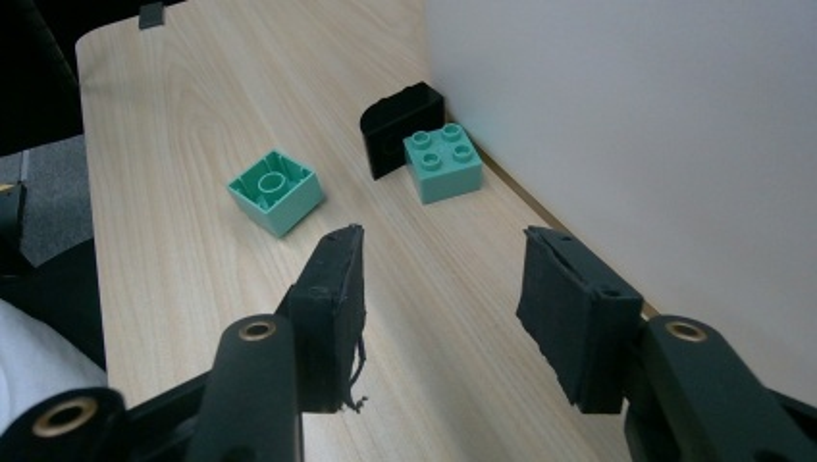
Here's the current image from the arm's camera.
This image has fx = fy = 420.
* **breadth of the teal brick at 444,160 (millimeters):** 32
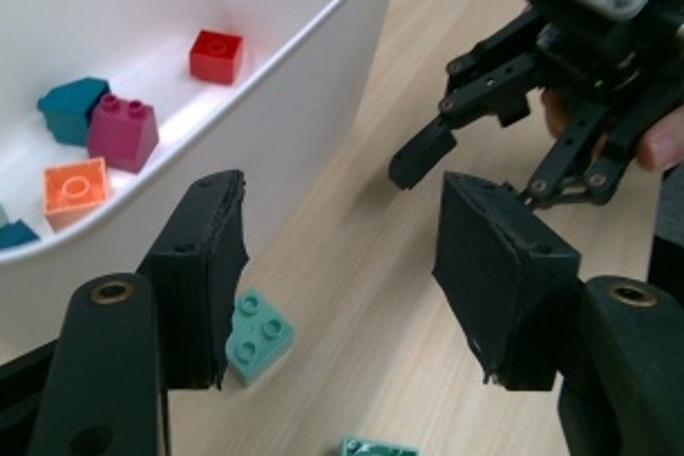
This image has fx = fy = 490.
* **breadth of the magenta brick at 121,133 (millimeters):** 39
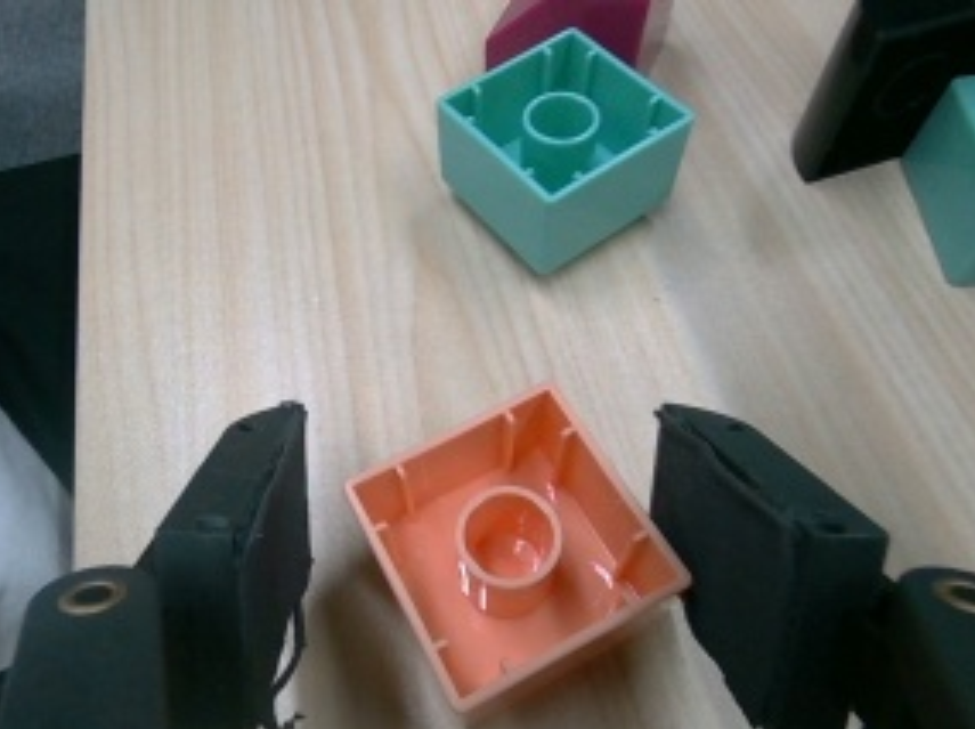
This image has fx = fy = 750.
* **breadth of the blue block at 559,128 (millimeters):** 38
